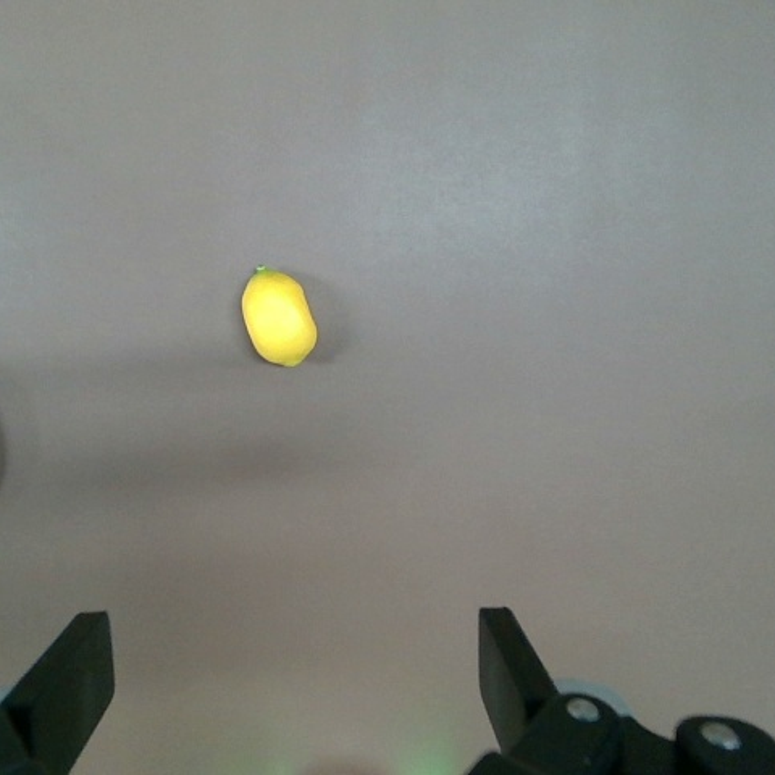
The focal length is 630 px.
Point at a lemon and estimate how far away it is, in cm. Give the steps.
Pixel: (275, 307)
Endpoints: (260, 266), (294, 365)
Size in pixels = sqrt((294 - 260)^2 + (365 - 266)^2) = 105 px
True size ≈ 9.4 cm
Depth = focal length * true size / size in pixels = 630 * 9.4 / 105 = 56.4 cm
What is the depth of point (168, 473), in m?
0.626
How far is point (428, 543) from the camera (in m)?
0.630
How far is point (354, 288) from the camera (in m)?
0.585
